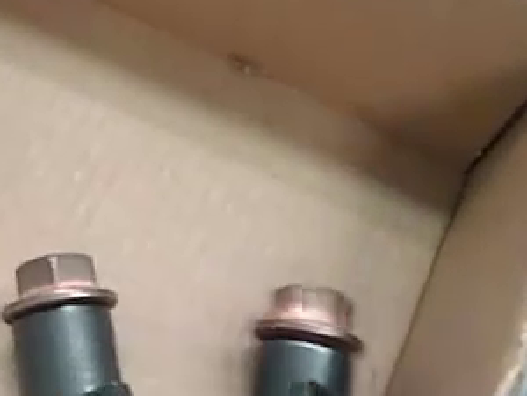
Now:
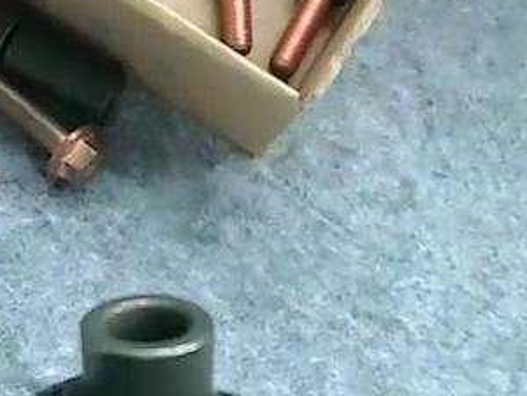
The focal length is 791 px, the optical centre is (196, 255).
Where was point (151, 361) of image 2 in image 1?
moved
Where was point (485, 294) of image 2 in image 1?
out of view
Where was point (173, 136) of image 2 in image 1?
out of view
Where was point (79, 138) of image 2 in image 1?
out of view
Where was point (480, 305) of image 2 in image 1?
out of view
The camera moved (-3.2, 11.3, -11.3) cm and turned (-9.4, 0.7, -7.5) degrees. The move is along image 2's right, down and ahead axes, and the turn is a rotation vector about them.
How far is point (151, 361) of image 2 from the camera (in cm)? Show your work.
Same point in image 1: it moved, so can't triangulate
Depth by eye ≈ 10.3 cm
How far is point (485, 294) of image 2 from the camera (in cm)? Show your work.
Same point in image 1: out of view, so can't triangulate
Depth by eye ≈ 25.4 cm
